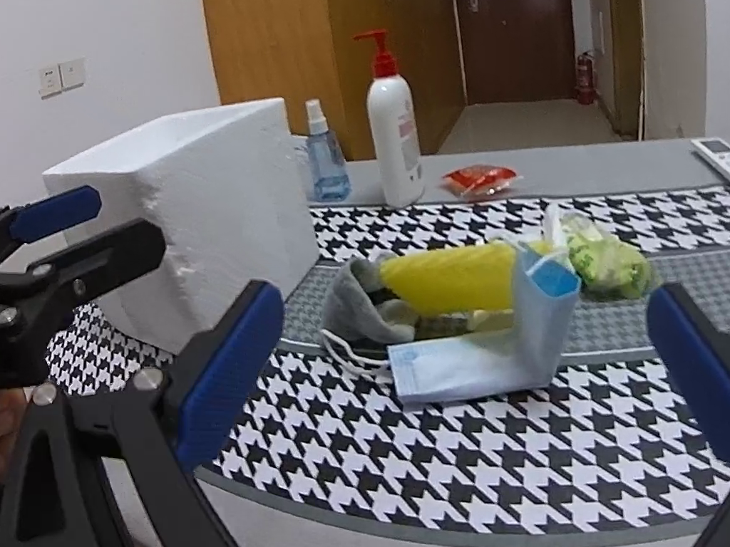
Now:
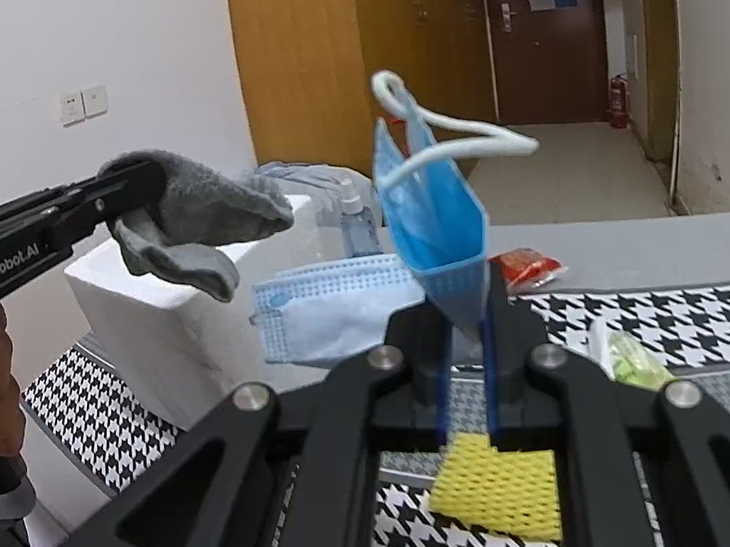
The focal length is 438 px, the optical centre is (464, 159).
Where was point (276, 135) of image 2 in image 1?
hidden
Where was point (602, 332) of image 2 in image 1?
[554, 214]
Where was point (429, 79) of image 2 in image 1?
[397, 55]
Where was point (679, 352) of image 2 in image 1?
[635, 240]
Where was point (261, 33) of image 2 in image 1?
[232, 9]
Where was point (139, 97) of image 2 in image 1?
[114, 70]
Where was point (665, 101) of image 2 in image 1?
[631, 74]
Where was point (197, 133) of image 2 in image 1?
[171, 107]
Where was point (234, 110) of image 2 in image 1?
[206, 85]
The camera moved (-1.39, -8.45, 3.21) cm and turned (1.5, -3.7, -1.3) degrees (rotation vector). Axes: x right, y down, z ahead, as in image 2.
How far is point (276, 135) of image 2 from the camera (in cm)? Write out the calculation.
Same point in image 1: hidden, so can't triangulate
Depth ≈ 167.7 cm
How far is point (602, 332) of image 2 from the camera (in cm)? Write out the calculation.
Same point in image 1: (554, 214)
Lens distortion: too large to triangulate
Depth ≈ 32.4 cm
